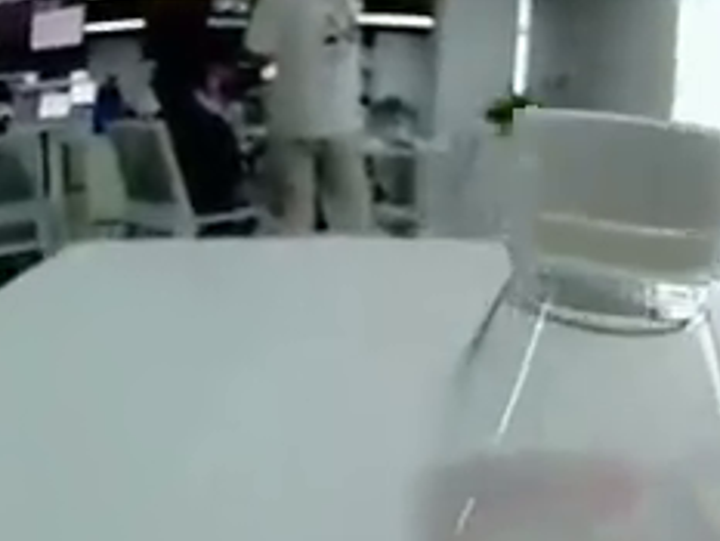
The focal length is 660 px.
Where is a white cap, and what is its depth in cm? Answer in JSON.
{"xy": [625, 196], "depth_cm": 7.4}
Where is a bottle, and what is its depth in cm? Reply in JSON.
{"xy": [585, 514], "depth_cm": 8.0}
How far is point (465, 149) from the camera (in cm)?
184.3
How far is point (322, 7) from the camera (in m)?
2.312
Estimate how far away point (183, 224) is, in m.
2.022
